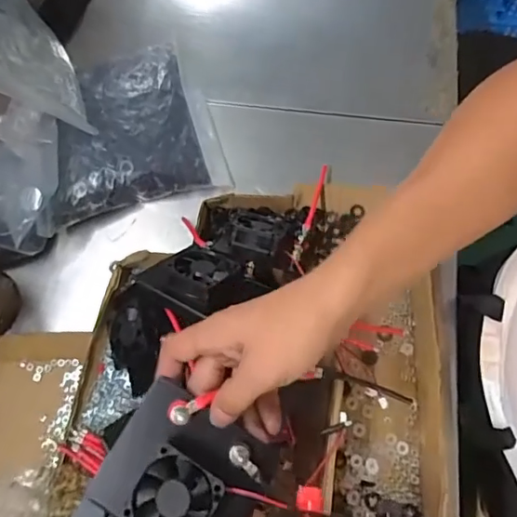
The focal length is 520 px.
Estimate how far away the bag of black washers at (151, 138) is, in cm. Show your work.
Opposite edges: (51, 212), (227, 164)
Real size ≈ 21.3 cm
Size in the image = √((227 − 51)² + (212 − 164)²) = 182 px
Distance = focal length × real size / size in the image = 520 × 21.3 / 182 = 60.9 cm
